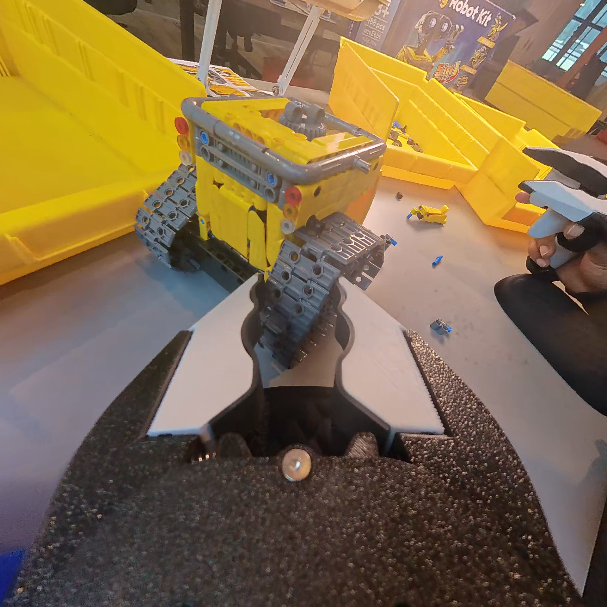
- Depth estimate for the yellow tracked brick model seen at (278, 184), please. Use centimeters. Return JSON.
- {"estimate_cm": 12}
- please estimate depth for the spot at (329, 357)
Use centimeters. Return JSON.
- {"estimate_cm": 21}
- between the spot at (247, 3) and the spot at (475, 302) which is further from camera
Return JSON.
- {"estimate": "spot at (247, 3)"}
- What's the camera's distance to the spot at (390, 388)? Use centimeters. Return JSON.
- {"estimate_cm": 7}
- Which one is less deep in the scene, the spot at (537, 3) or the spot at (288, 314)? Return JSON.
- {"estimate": "spot at (288, 314)"}
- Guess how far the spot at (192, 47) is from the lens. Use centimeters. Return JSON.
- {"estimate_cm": 151}
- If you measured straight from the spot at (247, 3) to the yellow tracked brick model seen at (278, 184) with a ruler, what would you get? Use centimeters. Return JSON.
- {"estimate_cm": 186}
